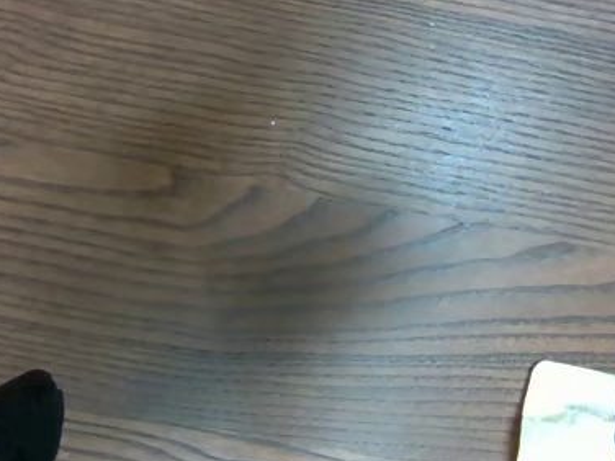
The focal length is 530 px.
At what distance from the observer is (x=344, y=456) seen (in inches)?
10.21

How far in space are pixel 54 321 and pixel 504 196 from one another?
0.214 metres

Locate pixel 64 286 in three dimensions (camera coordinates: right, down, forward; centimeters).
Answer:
(-11.1, 2.6, 24.9)

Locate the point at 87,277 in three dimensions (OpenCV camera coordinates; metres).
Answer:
(-0.100, 0.021, 0.248)

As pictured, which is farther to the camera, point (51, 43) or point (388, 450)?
point (388, 450)

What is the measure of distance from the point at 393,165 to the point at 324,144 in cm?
3.2

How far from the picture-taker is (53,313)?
25.1 centimetres

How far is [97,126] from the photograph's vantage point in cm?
23.6

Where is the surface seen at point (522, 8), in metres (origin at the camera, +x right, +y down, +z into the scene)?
(0.093, -0.096, 0.222)

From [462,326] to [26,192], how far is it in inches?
8.14

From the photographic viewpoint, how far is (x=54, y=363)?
256 mm

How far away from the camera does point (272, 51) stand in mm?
229

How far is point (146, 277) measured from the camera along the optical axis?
24.7 cm

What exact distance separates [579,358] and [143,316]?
0.206 metres

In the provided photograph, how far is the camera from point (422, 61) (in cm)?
22.7

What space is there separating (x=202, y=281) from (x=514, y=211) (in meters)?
0.146

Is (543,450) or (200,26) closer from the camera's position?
(200,26)

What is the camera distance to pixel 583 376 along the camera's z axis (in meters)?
0.247

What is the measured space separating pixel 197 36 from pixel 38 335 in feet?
0.509

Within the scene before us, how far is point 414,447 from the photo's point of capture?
25.7 cm

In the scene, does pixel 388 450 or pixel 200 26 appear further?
pixel 388 450
